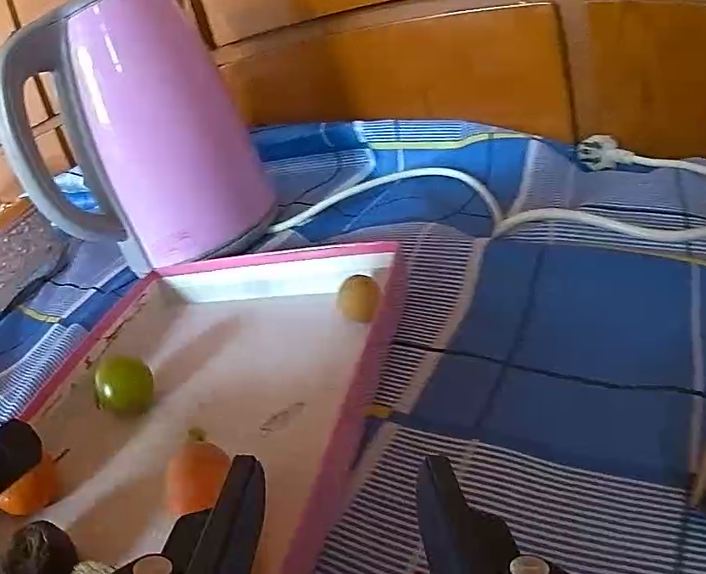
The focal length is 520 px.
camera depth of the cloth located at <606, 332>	10 inches
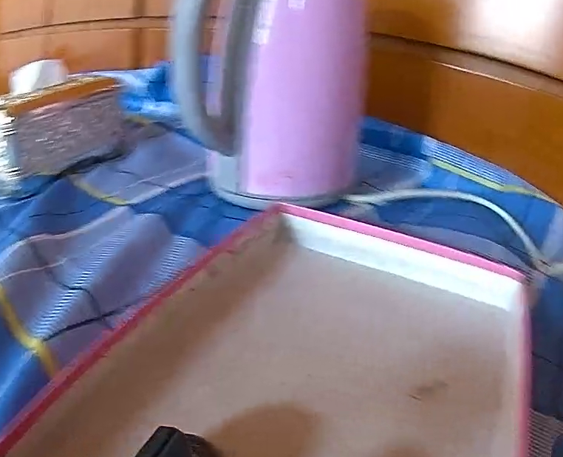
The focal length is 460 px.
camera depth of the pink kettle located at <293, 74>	14 inches
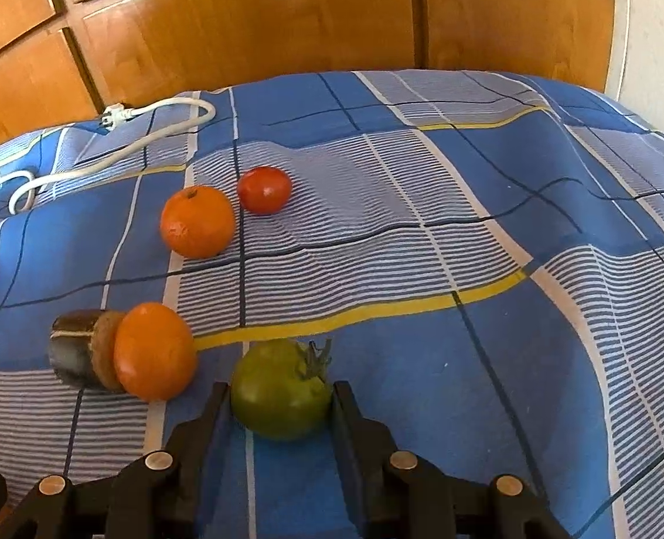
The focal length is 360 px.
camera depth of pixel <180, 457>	3 inches
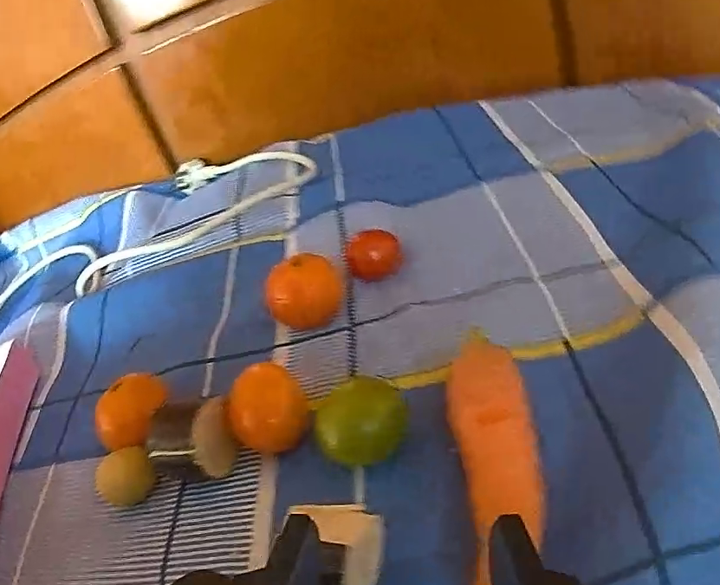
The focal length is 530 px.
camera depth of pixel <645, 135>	13 inches
